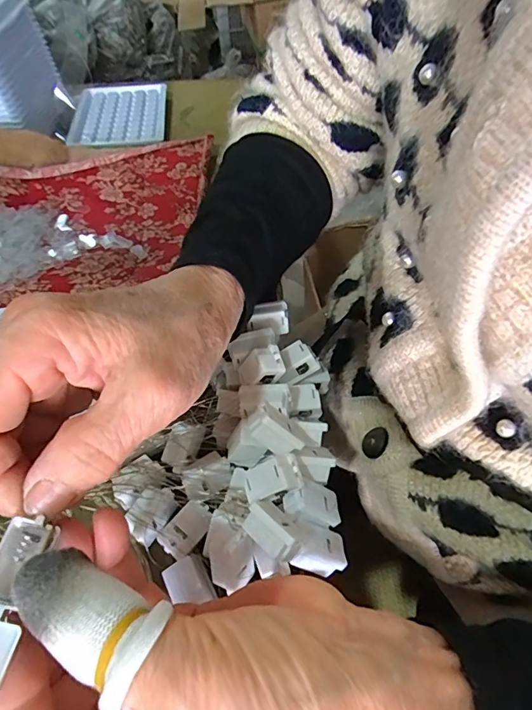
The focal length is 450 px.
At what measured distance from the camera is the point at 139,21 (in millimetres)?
1442

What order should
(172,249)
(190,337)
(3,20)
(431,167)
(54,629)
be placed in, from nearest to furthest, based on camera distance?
1. (54,629)
2. (190,337)
3. (431,167)
4. (172,249)
5. (3,20)

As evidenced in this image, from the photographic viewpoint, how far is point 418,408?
20.9 cm

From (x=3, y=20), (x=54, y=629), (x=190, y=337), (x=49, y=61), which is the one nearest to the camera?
(x=54, y=629)

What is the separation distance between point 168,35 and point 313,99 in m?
1.621

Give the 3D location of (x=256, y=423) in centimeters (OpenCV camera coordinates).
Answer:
(-0.5, 3.2, 21.3)

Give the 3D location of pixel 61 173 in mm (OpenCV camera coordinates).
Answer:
(-187, -166, 412)

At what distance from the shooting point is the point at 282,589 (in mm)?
156

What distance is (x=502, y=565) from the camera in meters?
0.242

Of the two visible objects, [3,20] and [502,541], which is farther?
[3,20]

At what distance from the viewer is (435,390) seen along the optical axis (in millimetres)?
205

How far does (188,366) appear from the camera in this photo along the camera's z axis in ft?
0.531

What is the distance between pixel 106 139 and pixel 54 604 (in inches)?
18.30

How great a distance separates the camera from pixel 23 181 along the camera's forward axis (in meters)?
0.404

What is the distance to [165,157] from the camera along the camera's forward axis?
1.394ft

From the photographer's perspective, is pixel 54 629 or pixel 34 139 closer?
pixel 54 629

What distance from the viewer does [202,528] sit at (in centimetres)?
22.5

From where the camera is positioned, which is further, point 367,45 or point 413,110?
point 367,45

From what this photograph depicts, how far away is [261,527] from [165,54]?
1764mm

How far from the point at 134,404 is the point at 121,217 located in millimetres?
288

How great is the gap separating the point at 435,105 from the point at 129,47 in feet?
5.279

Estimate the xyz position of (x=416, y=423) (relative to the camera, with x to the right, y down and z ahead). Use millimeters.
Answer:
(70, 32, 210)

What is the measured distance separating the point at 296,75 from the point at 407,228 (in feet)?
0.434
